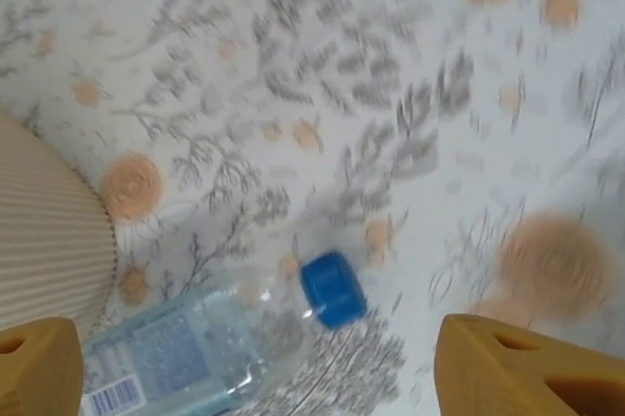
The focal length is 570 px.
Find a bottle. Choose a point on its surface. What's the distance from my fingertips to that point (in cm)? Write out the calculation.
Where the fingertips would meet: at (259, 346), depth ≈ 9.4 cm
Bottle: at (194, 357), depth ≈ 24.7 cm
Ahead = object depth - fingertip depth = 24.7 - 9.4 = 15.3 cm
Right of the fingertips ≈ -2.7 cm
Down from the fingertips ≈ 6.1 cm
Distance = √(ahead² + right² + down²) = √(15.3² + (-2.7)² + 6.1²) = 16.7 cm
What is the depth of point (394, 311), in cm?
27.3
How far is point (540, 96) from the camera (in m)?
0.264
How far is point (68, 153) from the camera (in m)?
0.345
